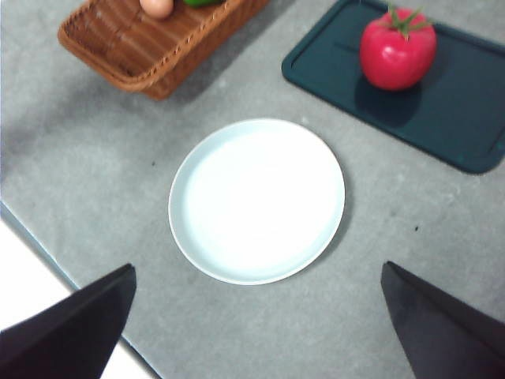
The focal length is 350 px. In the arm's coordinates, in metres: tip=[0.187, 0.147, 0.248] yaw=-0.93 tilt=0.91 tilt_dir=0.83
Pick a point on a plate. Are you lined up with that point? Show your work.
Plate: at (256, 200)
Spot straight below the gripper: (315, 346)
Gap right in the image ≈ -0.051 m
Gap up in the image ≈ 0.143 m
Image right, in the arm's axes = (cos(yaw), sin(yaw)) = (cos(-0.93), sin(-0.93)) = (0.598, -0.802)
Image up, in the arm's axes = (-sin(yaw), cos(yaw)) = (0.802, 0.598)
Move = gap right × image right + gap up × image up = -0.051 × (0.598, -0.802) + 0.143 × (0.802, 0.598) = (0.084, 0.126) m
Goal = tip + move = (0.187, 0.147) + (0.084, 0.126) = (0.271, 0.273) m
Length of the move = √(0.084² + 0.126²) = 0.151 m
Lined up (within 0.02 m)? 0.151 ≥ 0.02, so no
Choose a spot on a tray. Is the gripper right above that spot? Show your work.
Tray: at (458, 103)
Spot straight below the gripper: (315, 346)
Gap right in the image ≈ 0.172 m
Gap up in the image ≈ 0.240 m
Image right, in the arm's axes = (cos(yaw), sin(yaw)) = (cos(-0.93), sin(-0.93)) = (0.598, -0.802)
Image up, in the arm's axes = (-sin(yaw), cos(yaw)) = (0.802, 0.598)
Move = gap right × image right + gap up × image up = 0.172 × (0.598, -0.802) + 0.240 × (0.802, 0.598) = (0.295, 0.006) m
Goal = tip + move = (0.187, 0.147) + (0.295, 0.006) = (0.482, 0.153) m
Length of the move = √(0.295² + 0.006²) = 0.295 m
Lined up (within 0.02 m)? 0.295 ≥ 0.02, so no
